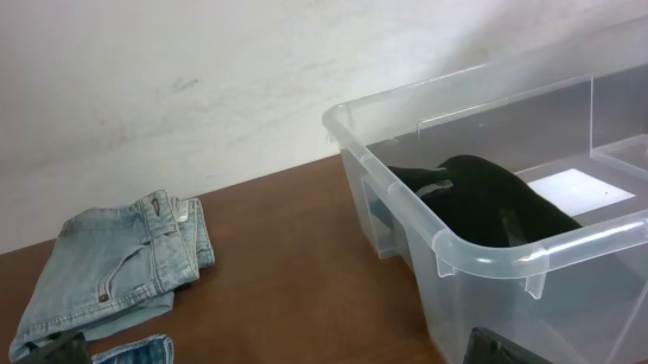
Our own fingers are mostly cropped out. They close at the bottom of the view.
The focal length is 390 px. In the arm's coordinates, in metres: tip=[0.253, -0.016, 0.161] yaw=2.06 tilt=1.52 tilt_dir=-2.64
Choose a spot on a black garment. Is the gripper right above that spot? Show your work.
Black garment: pixel (487, 205)
Where the gripper would land: below the image
Offset right in the image ≈ 0.146 m
Offset up in the image ≈ 0.208 m
Image right, in the arm's axes = (cos(yaw), sin(yaw)) = (cos(2.06), sin(2.06)) = (-0.470, 0.883)
Image up, in the arm's axes = (-sin(yaw), cos(yaw)) = (-0.883, -0.470)
Move = offset right * image right + offset up * image up = 0.146 * (-0.470, 0.883) + 0.208 * (-0.883, -0.470) = (-0.252, 0.031) m
New position = tip + move = (0.253, -0.016) + (-0.252, 0.031) = (0.001, 0.015) m
Distance to move = sqrt((-0.252)^2 + 0.031^2) = 0.254 m
Lined up (within 0.02 m)? 0.254 >= 0.02, so no
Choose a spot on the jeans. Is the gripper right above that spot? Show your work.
Jeans: pixel (133, 250)
Where the gripper would land: below the image
Offset right in the image ≈ -0.221 m
Offset up in the image ≈ 0.323 m
Image right, in the arm's axes = (cos(yaw), sin(yaw)) = (cos(2.06), sin(2.06)) = (-0.470, 0.883)
Image up, in the arm's axes = (-sin(yaw), cos(yaw)) = (-0.883, -0.470)
Move = offset right * image right + offset up * image up = -0.221 * (-0.470, 0.883) + 0.323 * (-0.883, -0.470) = (-0.181, -0.347) m
New position = tip + move = (0.253, -0.016) + (-0.181, -0.347) = (0.072, -0.363) m
Distance to move = sqrt((-0.181)^2 + (-0.347)^2) = 0.391 m
Lined up (within 0.02 m)? 0.391 >= 0.02, so no
